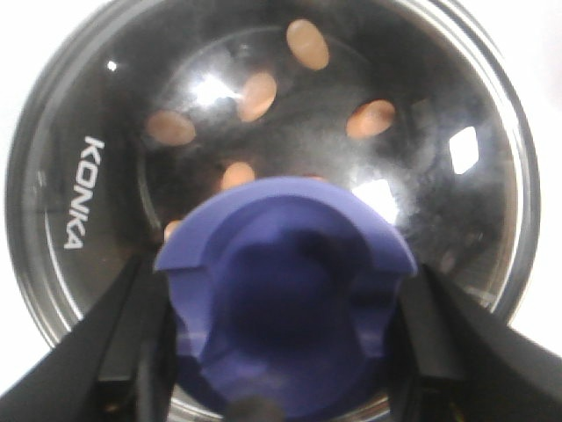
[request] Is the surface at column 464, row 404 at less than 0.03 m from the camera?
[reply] no
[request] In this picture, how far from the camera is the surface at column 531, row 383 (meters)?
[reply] about 0.066 m
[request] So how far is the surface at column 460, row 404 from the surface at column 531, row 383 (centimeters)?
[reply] about 1.8 cm
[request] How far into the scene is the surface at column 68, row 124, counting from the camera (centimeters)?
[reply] about 15.4 cm
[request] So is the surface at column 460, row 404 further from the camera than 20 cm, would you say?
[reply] no
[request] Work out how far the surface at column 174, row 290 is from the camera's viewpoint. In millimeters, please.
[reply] about 94 mm
